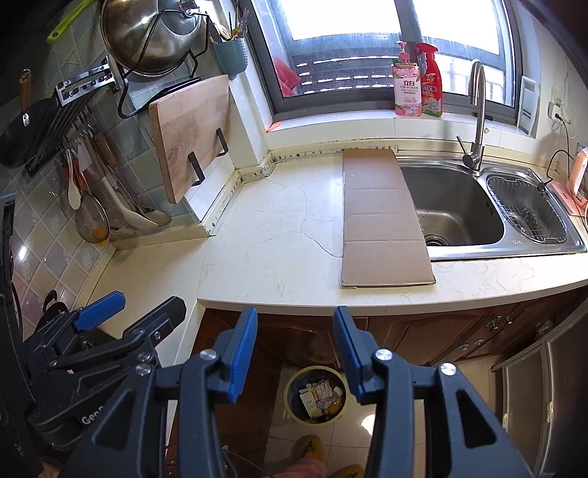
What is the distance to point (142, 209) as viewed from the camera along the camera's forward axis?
507 mm

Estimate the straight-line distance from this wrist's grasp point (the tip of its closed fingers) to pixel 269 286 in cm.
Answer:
29.5

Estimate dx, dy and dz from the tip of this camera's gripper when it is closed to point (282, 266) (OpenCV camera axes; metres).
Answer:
(-0.025, -0.011, 0.316)

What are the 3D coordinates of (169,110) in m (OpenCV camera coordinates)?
(-0.224, -0.256, 0.299)

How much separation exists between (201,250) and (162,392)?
517 millimetres

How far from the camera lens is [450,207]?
638mm

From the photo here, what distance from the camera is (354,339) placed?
3.61 inches

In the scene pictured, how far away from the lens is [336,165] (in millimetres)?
654

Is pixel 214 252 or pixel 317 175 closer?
pixel 214 252

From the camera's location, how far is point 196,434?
0.044 meters

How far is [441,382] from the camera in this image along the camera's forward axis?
0.061 metres

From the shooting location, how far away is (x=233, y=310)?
46.9 cm

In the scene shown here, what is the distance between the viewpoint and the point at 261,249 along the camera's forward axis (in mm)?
491

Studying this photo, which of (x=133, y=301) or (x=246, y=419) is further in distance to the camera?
(x=246, y=419)

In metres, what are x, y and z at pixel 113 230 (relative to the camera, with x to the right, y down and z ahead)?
(-0.552, -0.071, 0.524)

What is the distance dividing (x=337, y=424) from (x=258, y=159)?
44.16 inches

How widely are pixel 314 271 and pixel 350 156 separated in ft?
1.433

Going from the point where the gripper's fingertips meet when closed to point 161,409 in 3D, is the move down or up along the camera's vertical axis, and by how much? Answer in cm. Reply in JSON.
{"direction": "down", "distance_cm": 2.5}

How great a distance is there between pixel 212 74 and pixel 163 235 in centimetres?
49.5

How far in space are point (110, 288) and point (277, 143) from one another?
76.2cm

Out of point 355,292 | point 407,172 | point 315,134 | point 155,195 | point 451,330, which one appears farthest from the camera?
point 315,134

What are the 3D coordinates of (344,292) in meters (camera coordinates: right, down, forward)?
(0.086, 0.066, 0.374)

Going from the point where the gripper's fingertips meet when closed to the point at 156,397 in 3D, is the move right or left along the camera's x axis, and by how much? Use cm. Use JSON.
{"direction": "left", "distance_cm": 5.5}

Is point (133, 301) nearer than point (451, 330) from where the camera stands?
No

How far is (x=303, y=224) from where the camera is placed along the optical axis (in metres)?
0.509

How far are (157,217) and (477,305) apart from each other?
0.771 meters

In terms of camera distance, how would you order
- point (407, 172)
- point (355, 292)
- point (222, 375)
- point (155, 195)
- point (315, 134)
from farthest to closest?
point (315, 134) > point (407, 172) > point (155, 195) > point (355, 292) > point (222, 375)
